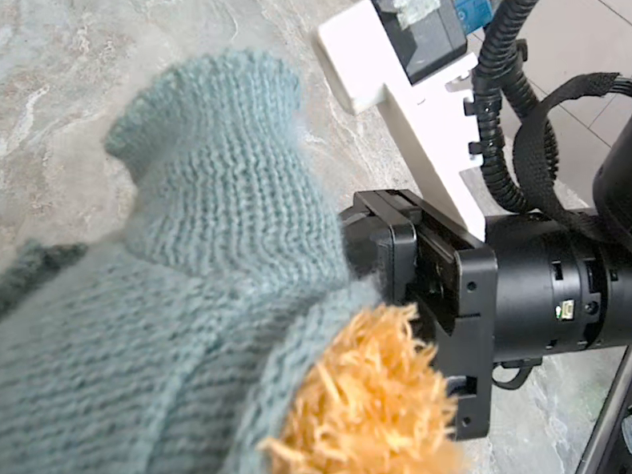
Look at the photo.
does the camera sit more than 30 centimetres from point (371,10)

No

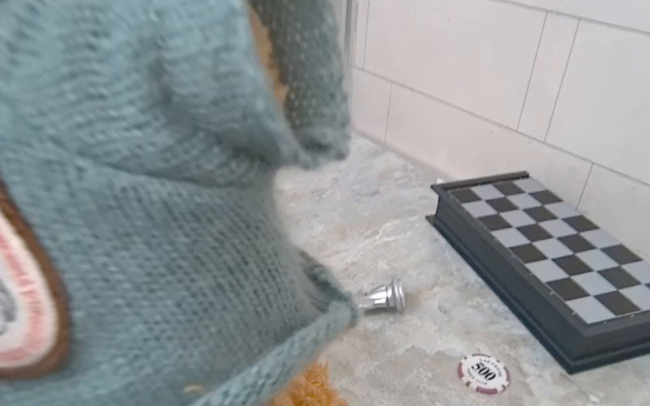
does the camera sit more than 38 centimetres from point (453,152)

Yes

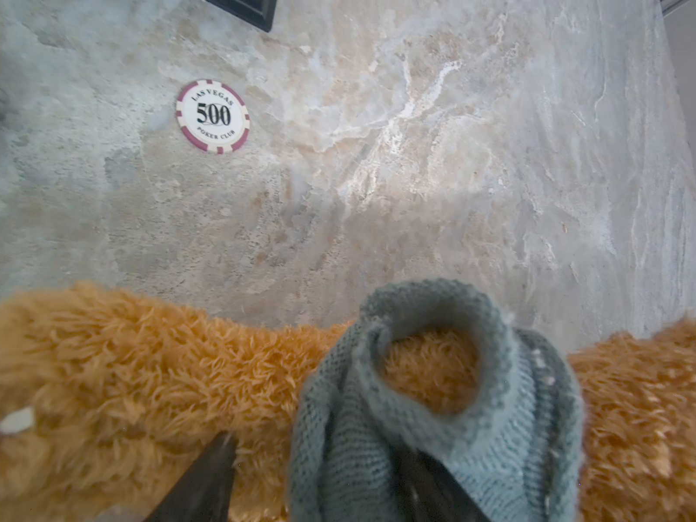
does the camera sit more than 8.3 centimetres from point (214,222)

Yes

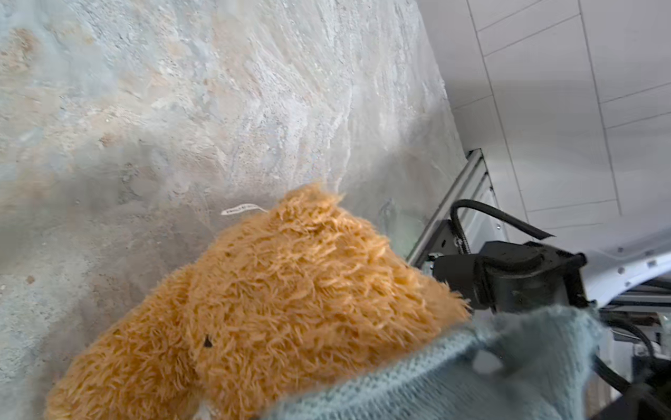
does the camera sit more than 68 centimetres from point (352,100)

No

